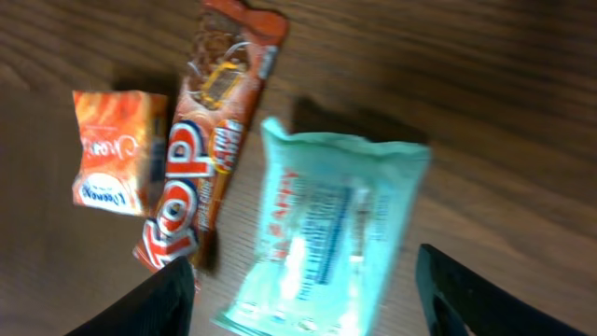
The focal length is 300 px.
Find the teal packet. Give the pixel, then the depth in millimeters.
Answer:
[326,247], 139 millimeters

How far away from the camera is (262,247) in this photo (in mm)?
146

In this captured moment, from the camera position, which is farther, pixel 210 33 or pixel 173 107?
pixel 173 107

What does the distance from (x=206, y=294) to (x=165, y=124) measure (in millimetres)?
115

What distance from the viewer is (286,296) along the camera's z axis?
145 mm

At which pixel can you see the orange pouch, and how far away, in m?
(110, 148), 0.173 m

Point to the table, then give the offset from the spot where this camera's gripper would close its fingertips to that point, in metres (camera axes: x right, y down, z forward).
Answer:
[504, 84], offset (0.100, -0.074, 0.049)

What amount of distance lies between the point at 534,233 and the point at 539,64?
0.263ft

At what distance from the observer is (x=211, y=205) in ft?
0.602

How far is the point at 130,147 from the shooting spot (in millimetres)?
172

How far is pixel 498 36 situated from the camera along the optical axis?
0.468 feet

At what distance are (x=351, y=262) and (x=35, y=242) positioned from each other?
260mm

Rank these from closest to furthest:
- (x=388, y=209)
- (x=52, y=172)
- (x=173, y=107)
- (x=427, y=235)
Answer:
(x=388, y=209) < (x=427, y=235) < (x=173, y=107) < (x=52, y=172)

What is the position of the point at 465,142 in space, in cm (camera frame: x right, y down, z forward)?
(8.5, -1.2, 15.1)

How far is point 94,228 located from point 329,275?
0.187m

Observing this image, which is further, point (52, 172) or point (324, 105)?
point (52, 172)

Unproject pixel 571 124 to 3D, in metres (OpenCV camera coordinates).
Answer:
(0.127, -0.019, 0.138)

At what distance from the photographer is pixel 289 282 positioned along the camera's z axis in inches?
5.65

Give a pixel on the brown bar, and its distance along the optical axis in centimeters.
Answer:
[211,140], 16.8 centimeters

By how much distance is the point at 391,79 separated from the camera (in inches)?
6.22

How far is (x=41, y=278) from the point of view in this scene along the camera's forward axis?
24.6cm
